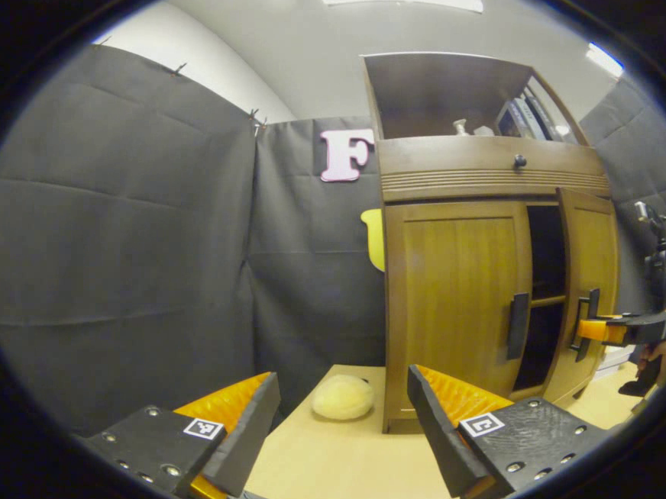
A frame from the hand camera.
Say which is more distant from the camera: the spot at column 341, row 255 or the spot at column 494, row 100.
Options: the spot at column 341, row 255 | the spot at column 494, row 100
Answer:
the spot at column 341, row 255
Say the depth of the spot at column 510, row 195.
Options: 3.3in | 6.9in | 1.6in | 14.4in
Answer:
14.4in
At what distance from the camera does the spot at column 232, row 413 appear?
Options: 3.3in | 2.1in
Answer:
3.3in
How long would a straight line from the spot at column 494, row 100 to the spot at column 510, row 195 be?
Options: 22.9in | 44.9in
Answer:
22.9in
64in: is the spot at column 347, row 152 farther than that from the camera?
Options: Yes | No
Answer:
No
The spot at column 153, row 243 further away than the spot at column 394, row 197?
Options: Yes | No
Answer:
Yes
